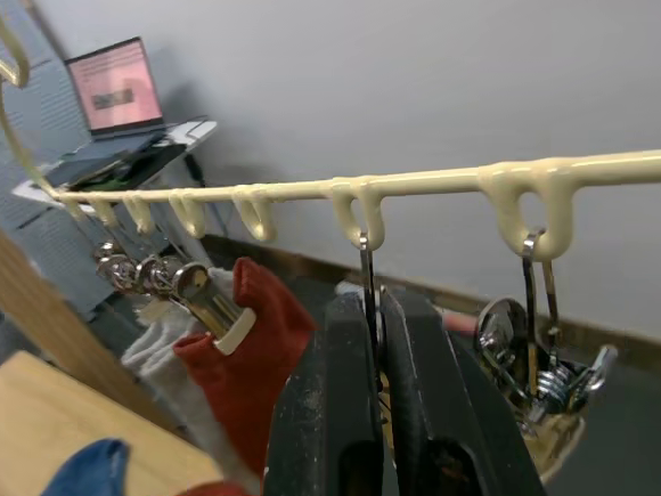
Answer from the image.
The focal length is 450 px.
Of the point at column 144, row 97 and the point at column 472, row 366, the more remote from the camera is the point at column 144, row 97.
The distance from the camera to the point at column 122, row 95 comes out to 123.5 centimeters.
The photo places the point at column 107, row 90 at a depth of 126.0 centimeters.
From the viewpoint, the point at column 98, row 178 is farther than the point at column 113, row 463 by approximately 70.0 centimeters.
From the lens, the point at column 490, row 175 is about 8.5 centimeters away.
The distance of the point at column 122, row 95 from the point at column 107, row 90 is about 6.3 centimeters.
